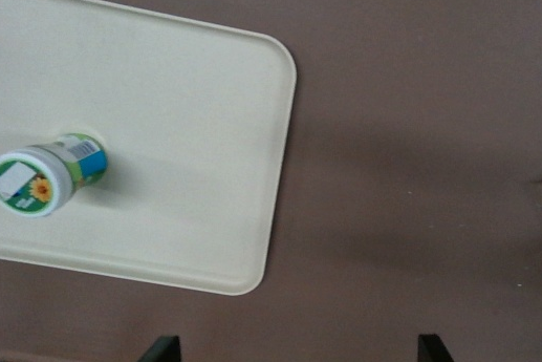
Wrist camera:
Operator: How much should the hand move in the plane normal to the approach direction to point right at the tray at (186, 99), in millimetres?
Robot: left by 123, up by 117
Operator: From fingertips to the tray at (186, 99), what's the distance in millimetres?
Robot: 292
